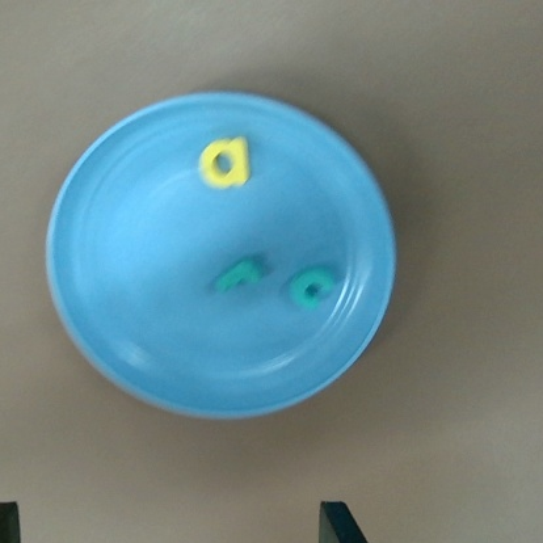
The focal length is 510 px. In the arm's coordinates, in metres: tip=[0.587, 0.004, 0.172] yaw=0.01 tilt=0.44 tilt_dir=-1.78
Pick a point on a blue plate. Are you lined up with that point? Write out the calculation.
Blue plate: at (221, 302)
Where the gripper would land: (213, 284)
Error right in the image ≈ 0.005 m
Error up in the image ≈ -0.012 m
Image right, in the arm's axes = (cos(yaw), sin(yaw)) = (cos(0.01), sin(0.01)) = (1.000, 0.010)
Image up, in the arm's axes = (-sin(yaw), cos(yaw)) = (-0.010, 1.000)
Move = error right × image right + error up × image up = 0.005 × (1.000, 0.010) + (-0.012) × (-0.010, 1.000) = (0.005, -0.012) m
New position = tip + move = (0.587, 0.004) + (0.005, -0.012) = (0.592, -0.008) m
Length of the move = √(0.005² + (-0.012)²) = 0.013 m
Lined up (within 0.02 m)? 0.013 < 0.02, so yes
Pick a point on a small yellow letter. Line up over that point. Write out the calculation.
Small yellow letter: at (223, 160)
Where the gripper would land: (213, 284)
Error right in the image ≈ 0.007 m
Error up in the image ≈ 0.074 m
Image right, in the arm's axes = (cos(yaw), sin(yaw)) = (cos(0.01), sin(0.01)) = (1.000, 0.010)
Image up, in the arm's axes = (-sin(yaw), cos(yaw)) = (-0.010, 1.000)
Move = error right × image right + error up × image up = 0.007 × (1.000, 0.010) + 0.074 × (-0.010, 1.000) = (0.006, 0.074) m
New position = tip + move = (0.587, 0.004) + (0.006, 0.074) = (0.593, 0.078) m
Length of the move = √(0.006² + 0.074²) = 0.074 m
Lined up already (within 0.02 m)? 0.074 ≥ 0.02, so no
